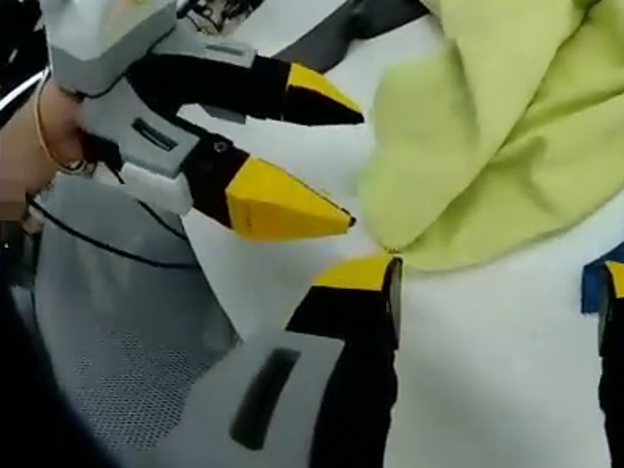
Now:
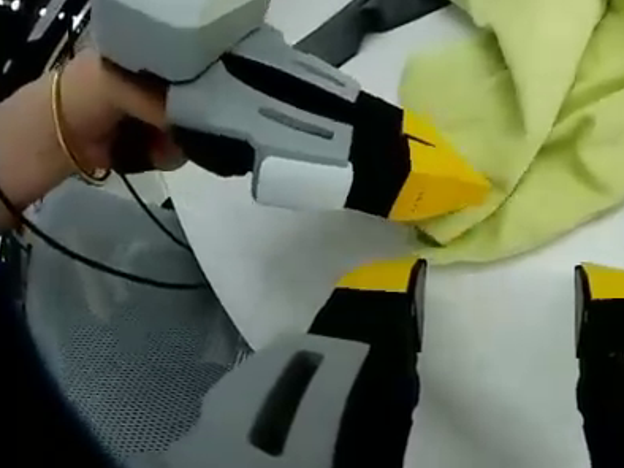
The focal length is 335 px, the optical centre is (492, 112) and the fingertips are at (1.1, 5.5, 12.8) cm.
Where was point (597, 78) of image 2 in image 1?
[558, 97]
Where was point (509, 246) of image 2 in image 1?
[457, 258]
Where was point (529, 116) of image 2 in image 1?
[482, 133]
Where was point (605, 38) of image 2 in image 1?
[576, 54]
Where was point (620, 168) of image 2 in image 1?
[571, 190]
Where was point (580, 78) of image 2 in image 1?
[540, 96]
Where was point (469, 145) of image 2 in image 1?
[422, 158]
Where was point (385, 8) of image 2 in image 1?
[373, 14]
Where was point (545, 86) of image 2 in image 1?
[500, 104]
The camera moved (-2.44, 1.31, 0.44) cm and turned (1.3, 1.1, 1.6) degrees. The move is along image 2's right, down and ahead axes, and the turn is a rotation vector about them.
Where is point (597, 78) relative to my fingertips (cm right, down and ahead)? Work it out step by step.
Same point in image 1: (558, 97)
Lens distortion: too large to triangulate
Depth ≈ 17.6 cm
Right of the camera ≈ 5.8 cm
Down from the camera ≈ -1.8 cm
From the fingertips = (right, down, depth) - fingertips = (5.8, -1.8, 17.6) - (1.1, 5.5, 12.8) = (4.7, -7.3, 4.8) cm
Is that point where the fingertips would close? no
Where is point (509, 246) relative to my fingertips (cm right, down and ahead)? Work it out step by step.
Same point in image 1: (457, 258)
Lens distortion: small
With the camera's turn undone = (457, 258) rotated by (-1.3, -1.1, -1.6) degrees = (454, 268)
Parallax in x = 454 - 509 = -55 px
Pixels from centre = 454 - 492 = -38 px
Depth = (focal length * move right - pixels from centre * move ahead) / parallax = (335 * (-2.44) - (-38) * 0.44) / (-55) = (-817.4 - (-16.72)) / (-55) = -800.68 / (-55) = 14.6 cm
Right of the camera ≈ 0.8 cm
Down from the camera ≈ 6.2 cm
From the fingertips = (right, down, depth) - fingertips = (0.8, 6.2, 14.6) - (1.1, 5.5, 12.8) = (-0.3, 0.7, 1.8) cm
Is that point where the fingertips would close? no
